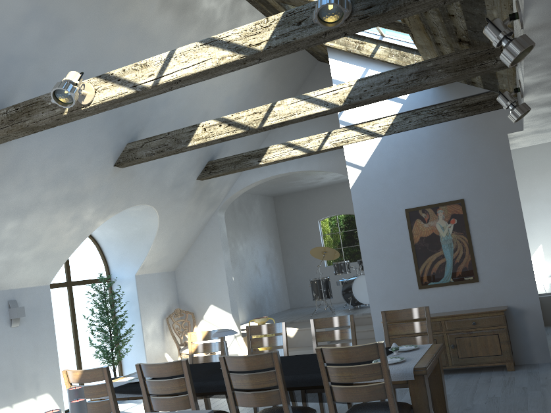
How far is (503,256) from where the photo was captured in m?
7.16

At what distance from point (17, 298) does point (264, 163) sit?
3.76 m

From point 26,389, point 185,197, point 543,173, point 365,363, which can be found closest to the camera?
point 365,363

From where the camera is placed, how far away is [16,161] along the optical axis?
5.78m

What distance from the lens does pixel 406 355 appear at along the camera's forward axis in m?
4.62

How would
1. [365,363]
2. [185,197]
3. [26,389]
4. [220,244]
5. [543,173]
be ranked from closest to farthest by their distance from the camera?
[365,363] < [26,389] < [185,197] < [220,244] < [543,173]

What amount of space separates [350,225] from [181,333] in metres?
6.08

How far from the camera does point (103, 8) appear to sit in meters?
5.43

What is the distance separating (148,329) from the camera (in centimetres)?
941

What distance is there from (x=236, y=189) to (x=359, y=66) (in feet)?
10.4

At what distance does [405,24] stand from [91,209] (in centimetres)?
429

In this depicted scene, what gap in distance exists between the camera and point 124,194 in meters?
7.66

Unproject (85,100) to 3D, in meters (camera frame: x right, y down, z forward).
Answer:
(-1.55, -0.86, 4.74)

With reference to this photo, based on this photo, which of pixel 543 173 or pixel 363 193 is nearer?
pixel 363 193

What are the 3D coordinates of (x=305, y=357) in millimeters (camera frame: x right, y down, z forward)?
(267, 1363, 5241)

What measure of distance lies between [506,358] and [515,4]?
177 inches

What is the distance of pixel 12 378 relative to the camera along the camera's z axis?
6.82 m

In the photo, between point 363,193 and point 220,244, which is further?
point 220,244

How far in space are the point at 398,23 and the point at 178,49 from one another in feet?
7.90

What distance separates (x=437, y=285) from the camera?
744cm

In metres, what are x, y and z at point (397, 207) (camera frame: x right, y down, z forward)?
(1.60, 0.01, 7.68)

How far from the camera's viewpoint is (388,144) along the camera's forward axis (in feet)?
25.5

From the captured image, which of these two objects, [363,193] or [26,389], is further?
[363,193]
